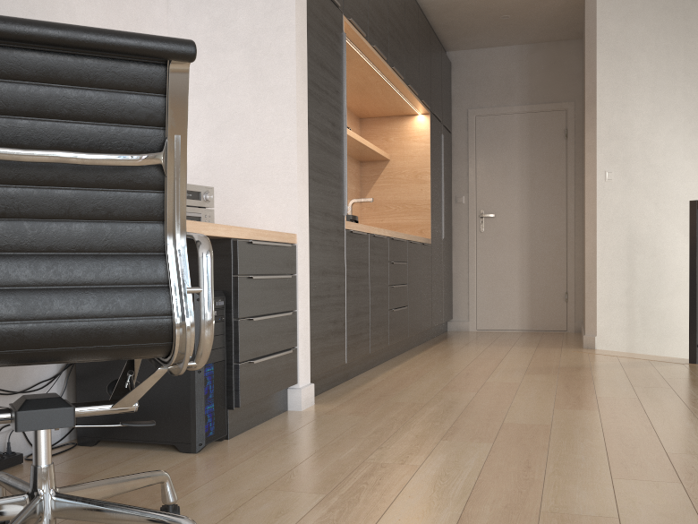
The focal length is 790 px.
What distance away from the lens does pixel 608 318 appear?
5.94 metres

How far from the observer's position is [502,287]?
7.64m

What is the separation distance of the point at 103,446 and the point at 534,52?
20.1 ft

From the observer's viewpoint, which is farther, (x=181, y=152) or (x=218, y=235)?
(x=218, y=235)

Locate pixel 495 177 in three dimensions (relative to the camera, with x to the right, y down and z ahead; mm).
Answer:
(1389, -798, 7666)

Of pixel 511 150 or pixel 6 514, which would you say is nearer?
pixel 6 514

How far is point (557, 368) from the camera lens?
4.75 m

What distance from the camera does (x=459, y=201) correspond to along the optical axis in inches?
305

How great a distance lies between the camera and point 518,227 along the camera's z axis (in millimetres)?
7604

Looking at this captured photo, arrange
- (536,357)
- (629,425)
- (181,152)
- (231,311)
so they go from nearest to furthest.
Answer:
(181,152) → (231,311) → (629,425) → (536,357)

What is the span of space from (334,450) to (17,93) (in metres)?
1.65

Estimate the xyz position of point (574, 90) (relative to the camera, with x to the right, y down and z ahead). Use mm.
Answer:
(2078, -1580, 7488)

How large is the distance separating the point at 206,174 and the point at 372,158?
322 centimetres

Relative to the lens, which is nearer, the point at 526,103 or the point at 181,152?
the point at 181,152

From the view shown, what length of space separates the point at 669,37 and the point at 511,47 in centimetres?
167

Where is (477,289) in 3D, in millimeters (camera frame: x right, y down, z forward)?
(1234, 269, 7702)

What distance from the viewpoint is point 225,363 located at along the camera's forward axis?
2714 millimetres

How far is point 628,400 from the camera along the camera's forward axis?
3577mm

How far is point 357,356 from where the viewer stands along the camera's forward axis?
14.1 ft

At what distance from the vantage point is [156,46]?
133 cm

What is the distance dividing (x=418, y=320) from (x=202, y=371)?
11.8 feet

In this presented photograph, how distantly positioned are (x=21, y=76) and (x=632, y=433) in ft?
7.86

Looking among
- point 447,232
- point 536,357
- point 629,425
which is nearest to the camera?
point 629,425
